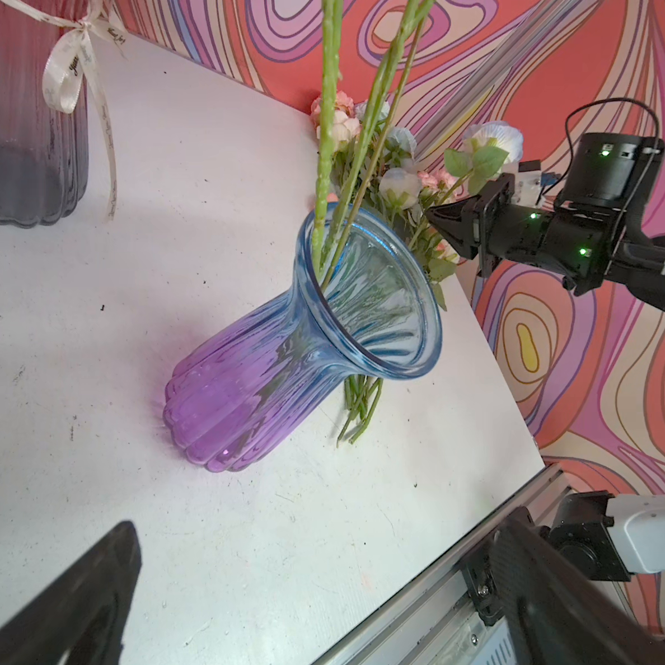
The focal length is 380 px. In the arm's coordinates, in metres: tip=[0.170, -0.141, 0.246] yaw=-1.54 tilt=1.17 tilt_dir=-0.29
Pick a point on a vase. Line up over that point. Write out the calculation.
Vase: at (244, 388)
Spot straight below the gripper: (97, 584)
Error right in the picture ~ 0.035 m
Error up in the picture ~ 0.099 m
Picture right, in the arm's axes = (cos(yaw), sin(yaw)) = (cos(-1.54), sin(-1.54)) = (0.031, -1.000)
Picture up, in the arm's axes = (-sin(yaw), cos(yaw)) = (1.000, 0.031)
Move = error right * picture right + error up * picture up = 0.035 * (0.031, -1.000) + 0.099 * (1.000, 0.031) = (0.100, -0.032) m
New position = tip + move = (0.170, -0.141) + (0.100, -0.032) = (0.270, -0.173) m
Distance to move = sqrt(0.100**2 + (-0.032)**2) = 0.105 m
Lined up before the move (within 0.02 m)? 0.105 >= 0.02, so no
